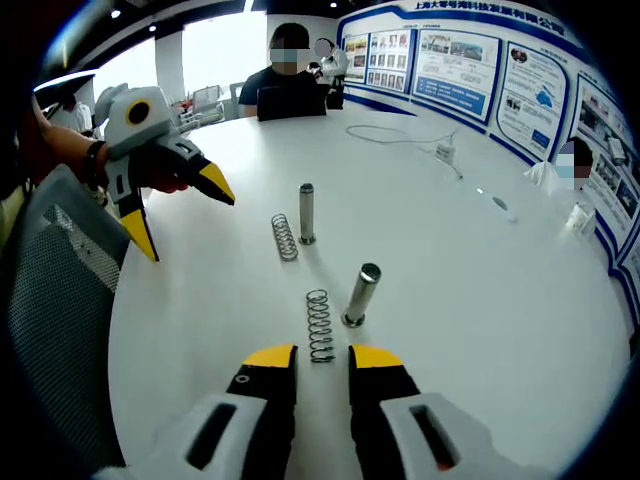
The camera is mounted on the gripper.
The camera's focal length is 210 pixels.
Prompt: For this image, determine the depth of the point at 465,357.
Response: 4.7 inches

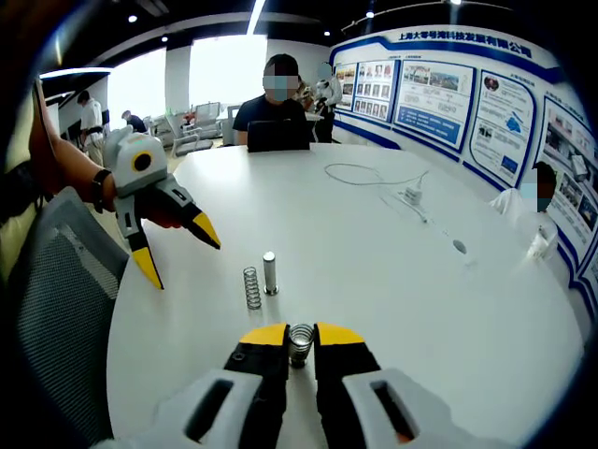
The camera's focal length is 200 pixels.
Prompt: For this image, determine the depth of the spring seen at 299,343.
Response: 4.3 inches

